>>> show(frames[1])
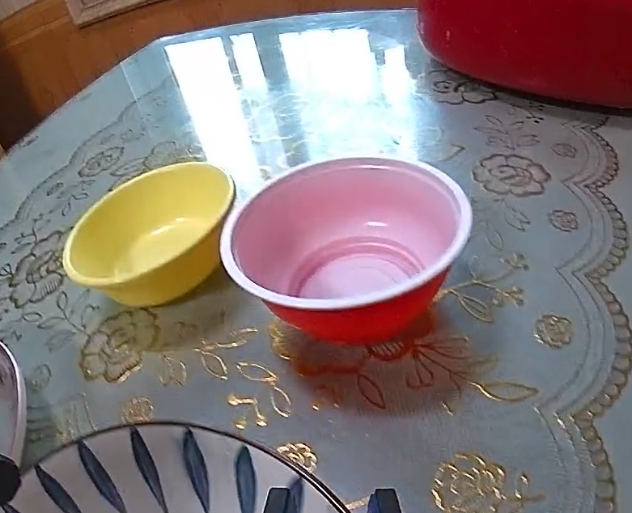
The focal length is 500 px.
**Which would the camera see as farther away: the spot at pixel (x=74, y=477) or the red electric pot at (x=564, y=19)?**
the red electric pot at (x=564, y=19)

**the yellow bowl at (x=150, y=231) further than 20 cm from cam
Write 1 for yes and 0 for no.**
1

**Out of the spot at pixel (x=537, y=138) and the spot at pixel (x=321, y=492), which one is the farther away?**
the spot at pixel (x=537, y=138)

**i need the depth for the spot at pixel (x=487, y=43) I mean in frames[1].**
42.2 cm

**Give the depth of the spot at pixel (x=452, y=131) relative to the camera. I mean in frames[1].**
40.2 cm

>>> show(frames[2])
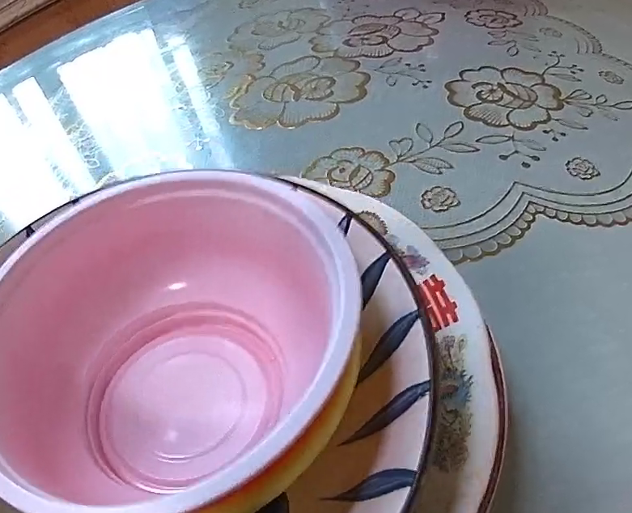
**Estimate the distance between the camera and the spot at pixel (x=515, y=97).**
33.5 cm

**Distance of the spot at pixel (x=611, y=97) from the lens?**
32.6 cm

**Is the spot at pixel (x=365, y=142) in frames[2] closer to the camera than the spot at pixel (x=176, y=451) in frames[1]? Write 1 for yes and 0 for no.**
0

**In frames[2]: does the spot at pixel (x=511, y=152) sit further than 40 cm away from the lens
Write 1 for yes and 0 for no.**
0

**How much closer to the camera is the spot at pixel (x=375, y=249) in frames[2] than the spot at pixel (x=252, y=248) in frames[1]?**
10.9 cm

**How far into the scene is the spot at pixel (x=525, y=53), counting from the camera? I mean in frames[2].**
38.3 cm

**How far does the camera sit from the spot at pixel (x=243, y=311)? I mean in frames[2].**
16.4 cm

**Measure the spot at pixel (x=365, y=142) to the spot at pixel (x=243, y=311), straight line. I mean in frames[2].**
19.0 cm

